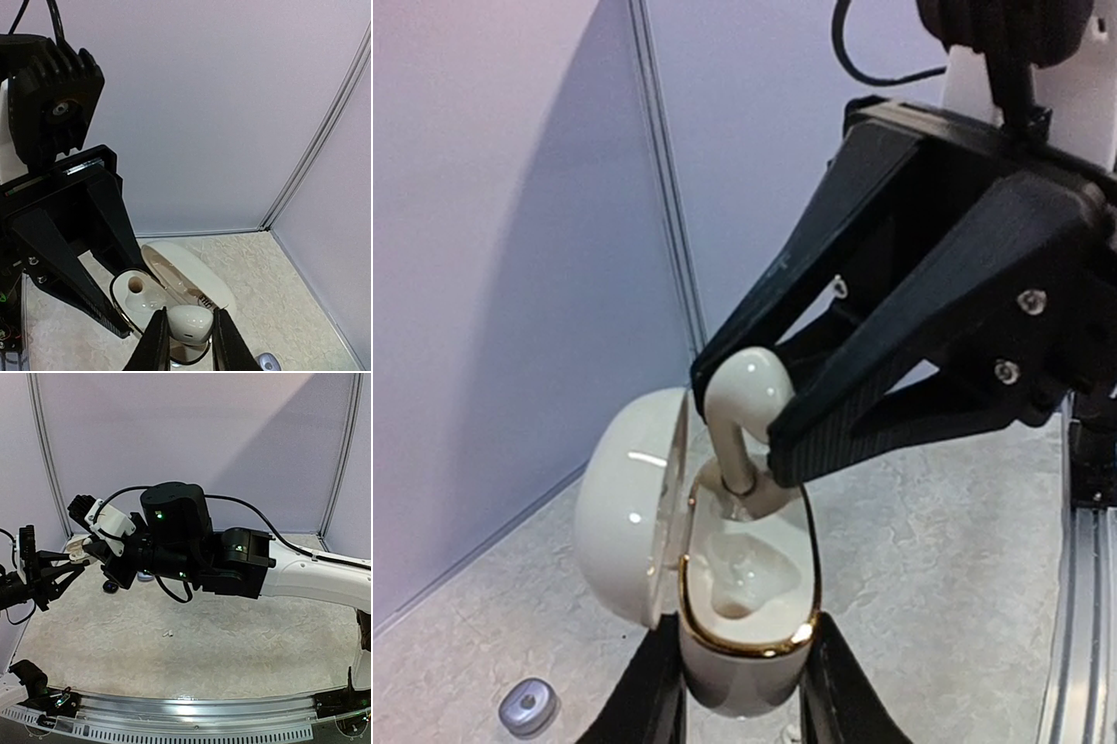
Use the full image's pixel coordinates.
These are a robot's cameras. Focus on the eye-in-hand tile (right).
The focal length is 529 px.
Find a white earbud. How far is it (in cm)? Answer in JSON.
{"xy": [742, 405], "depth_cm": 9.3}
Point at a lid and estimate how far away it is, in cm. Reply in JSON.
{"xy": [626, 512], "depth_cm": 7.7}
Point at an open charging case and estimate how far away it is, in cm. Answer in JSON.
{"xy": [742, 612], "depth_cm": 7.3}
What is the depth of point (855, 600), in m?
0.51
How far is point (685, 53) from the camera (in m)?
0.89
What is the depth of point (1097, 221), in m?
0.09
